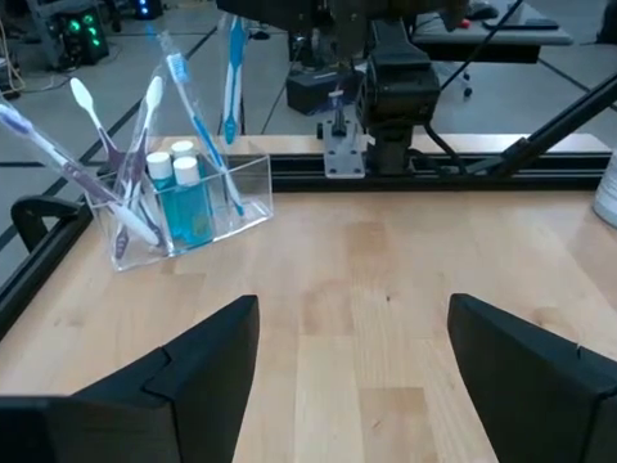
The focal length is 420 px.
whats closer to the camera the surface at (x=392, y=341) or the surface at (x=265, y=93)
Answer:
the surface at (x=392, y=341)
The surface at (x=120, y=103) is less than 150 centimetres from camera, true? Answer yes or no.
Answer:
no
need distance the surface at (x=365, y=212) to the surface at (x=436, y=233)
Write numbers in words.
Answer:
nine centimetres
Is the distance from the camera to the surface at (x=436, y=233) smaller than the distance from the camera to the surface at (x=41, y=79)? Answer yes or no.
Answer:
yes
Is it the surface at (x=365, y=212) or the surface at (x=550, y=90) that's closer to the camera?
Answer:
the surface at (x=365, y=212)
